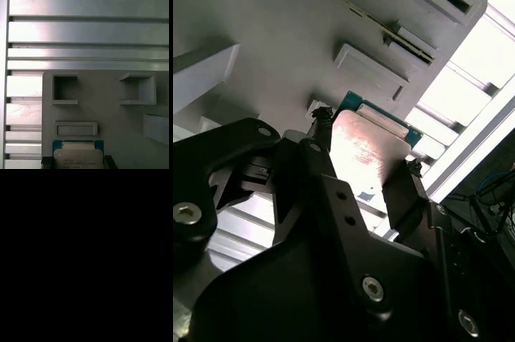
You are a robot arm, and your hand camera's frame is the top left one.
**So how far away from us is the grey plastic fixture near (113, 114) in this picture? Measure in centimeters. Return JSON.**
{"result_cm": 25.2}

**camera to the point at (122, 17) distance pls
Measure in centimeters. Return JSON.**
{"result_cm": 27.4}

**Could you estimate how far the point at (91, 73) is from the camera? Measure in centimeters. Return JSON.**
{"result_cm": 25.5}

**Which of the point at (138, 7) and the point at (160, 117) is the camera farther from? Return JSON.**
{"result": "point at (138, 7)"}

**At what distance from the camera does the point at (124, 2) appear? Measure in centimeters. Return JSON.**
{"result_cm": 27.6}

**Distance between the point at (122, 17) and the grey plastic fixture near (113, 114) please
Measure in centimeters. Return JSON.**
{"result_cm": 14.3}

